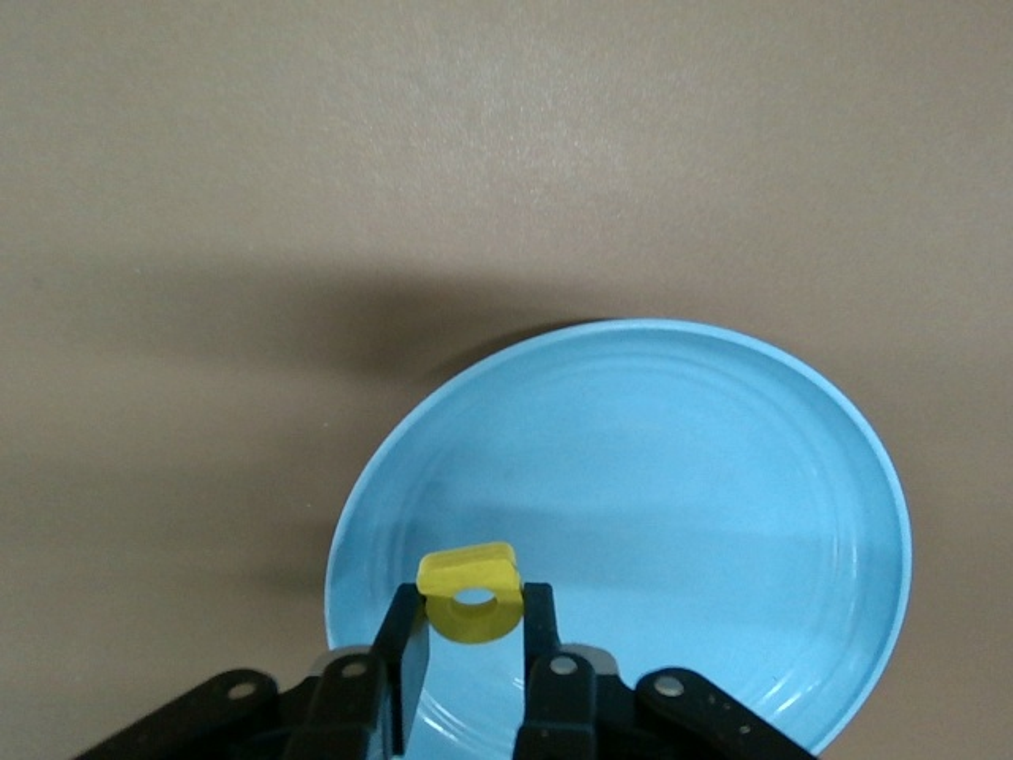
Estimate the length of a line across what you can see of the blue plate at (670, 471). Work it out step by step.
Real size ≈ 18.2 cm
Opposite edges: (377, 454), (910, 571)
Size in pixels = √((910 - 377)² + (571 - 454)²) = 546 px
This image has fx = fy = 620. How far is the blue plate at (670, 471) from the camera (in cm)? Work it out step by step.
Depth = focal length · real size / size in pixels = 620 · 18.2 / 546 = 20.7 cm
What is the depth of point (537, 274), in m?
0.198
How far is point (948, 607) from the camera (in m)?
0.244
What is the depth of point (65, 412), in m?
0.200
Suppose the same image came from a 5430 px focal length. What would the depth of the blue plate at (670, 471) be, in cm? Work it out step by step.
Depth = focal length · real size / size in pixels = 5430 · 18.2 / 546 = 181.0 cm
